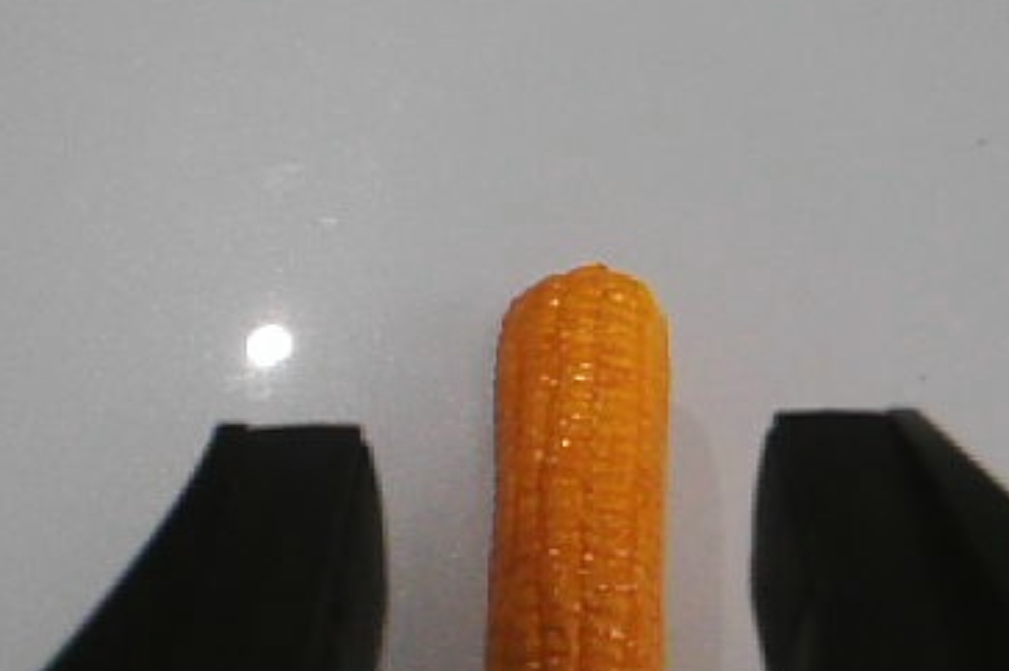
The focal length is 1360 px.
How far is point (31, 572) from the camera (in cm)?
34.4
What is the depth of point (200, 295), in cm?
39.3
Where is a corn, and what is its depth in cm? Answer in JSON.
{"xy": [583, 381], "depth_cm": 32.2}
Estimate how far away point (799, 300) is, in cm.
38.3
